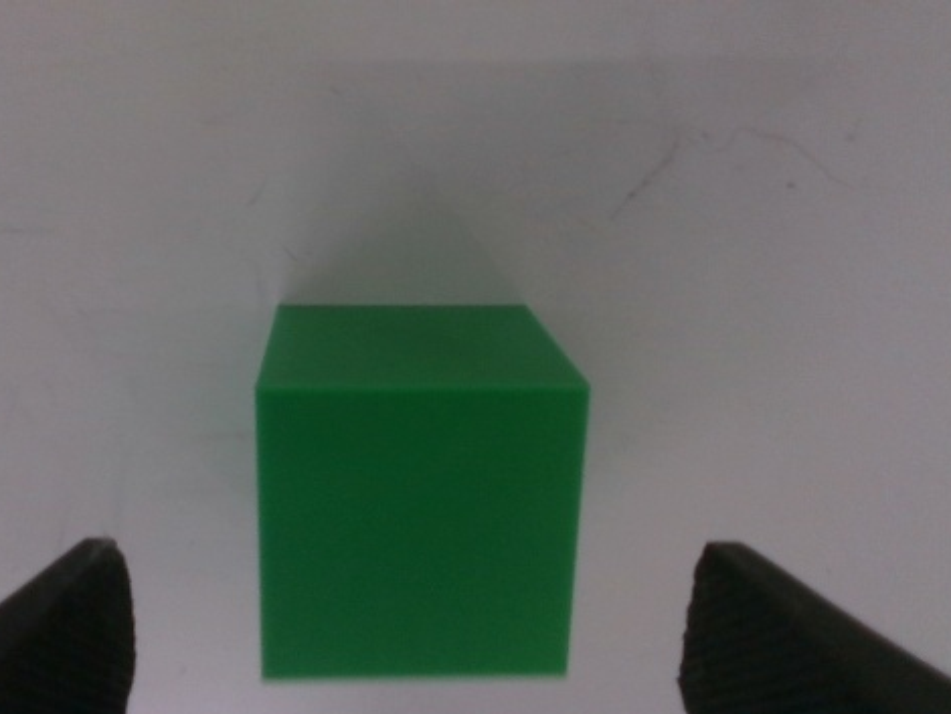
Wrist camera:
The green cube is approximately 49 millimeters in width.
